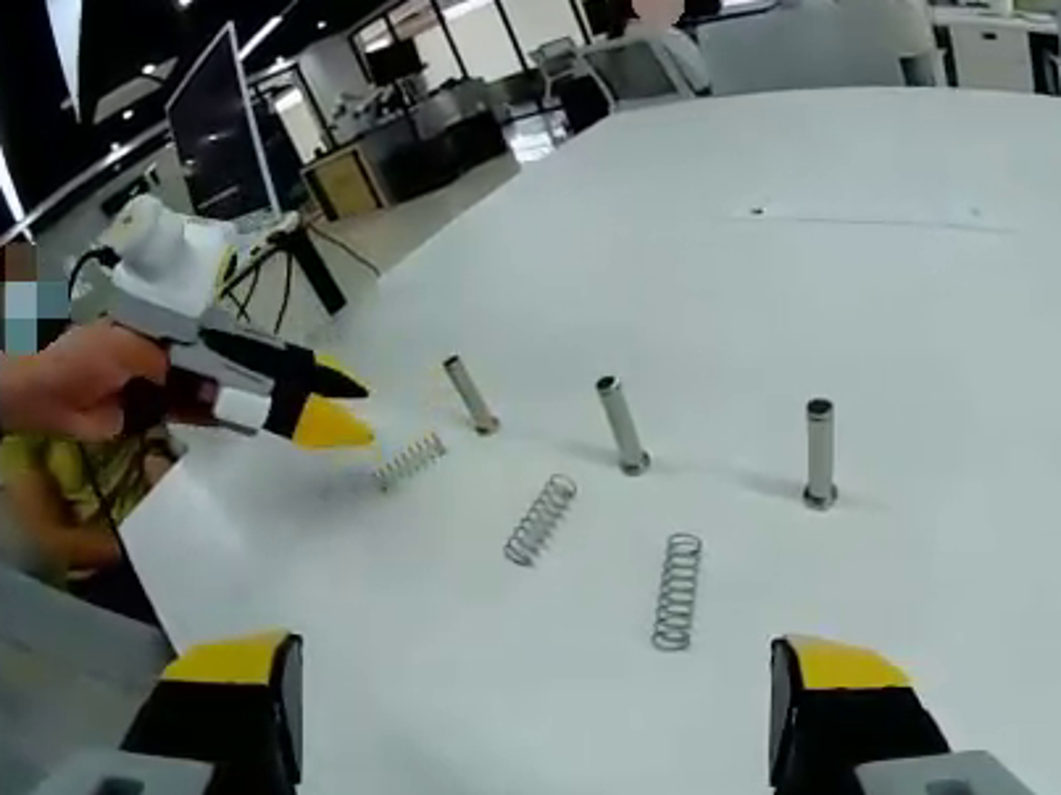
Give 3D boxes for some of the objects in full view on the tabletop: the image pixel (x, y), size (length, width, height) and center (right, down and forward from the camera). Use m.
1. metal cylindrical pin: [820, 493]; [0.013, 0.006, 0.058]; [0.127, 0.028, 0.219] m

